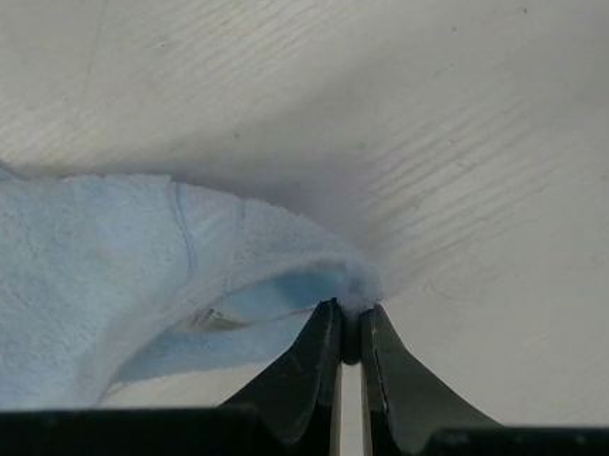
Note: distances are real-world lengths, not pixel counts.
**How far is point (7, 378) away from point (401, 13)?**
20.3 centimeters

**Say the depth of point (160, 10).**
19.3 centimeters

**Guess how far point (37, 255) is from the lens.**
21.3 centimeters

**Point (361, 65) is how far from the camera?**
19.7 centimeters

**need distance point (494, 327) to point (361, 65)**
11.9 centimeters

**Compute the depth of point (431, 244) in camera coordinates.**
21.6 centimeters

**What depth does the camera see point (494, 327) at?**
22.6 centimeters

